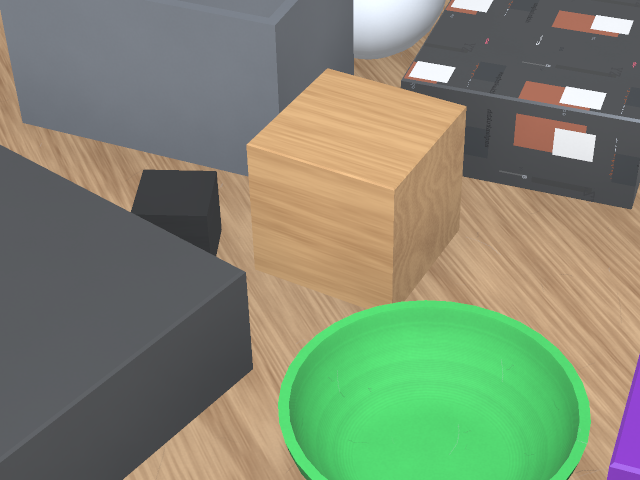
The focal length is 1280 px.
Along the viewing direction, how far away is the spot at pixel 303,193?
Approx. 15.8 in.
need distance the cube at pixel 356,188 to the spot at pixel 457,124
Approx. 1.9 in.
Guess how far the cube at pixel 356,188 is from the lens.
Approx. 15.3 in.
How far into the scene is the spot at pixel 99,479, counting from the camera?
Approx. 13.9 in.
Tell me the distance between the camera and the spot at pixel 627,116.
Approx. 17.1 in.
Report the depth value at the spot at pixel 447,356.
Approx. 15.1 in.
